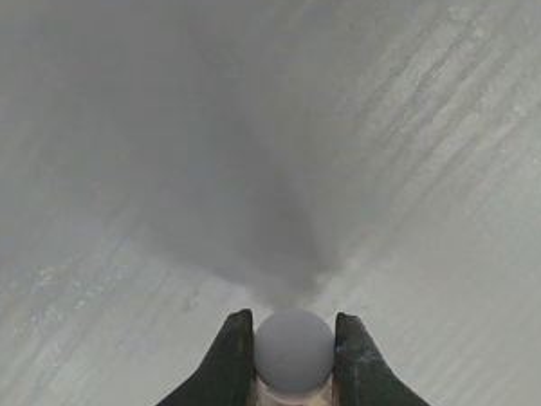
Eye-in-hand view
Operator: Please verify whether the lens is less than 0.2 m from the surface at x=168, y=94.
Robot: yes
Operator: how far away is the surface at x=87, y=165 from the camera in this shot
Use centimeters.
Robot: 14.5 cm
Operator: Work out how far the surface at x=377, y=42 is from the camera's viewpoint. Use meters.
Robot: 0.136 m
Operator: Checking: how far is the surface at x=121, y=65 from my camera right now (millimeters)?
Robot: 137 mm
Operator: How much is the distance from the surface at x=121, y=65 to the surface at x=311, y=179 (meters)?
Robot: 0.043 m
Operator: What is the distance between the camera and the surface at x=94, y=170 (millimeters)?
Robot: 146 mm
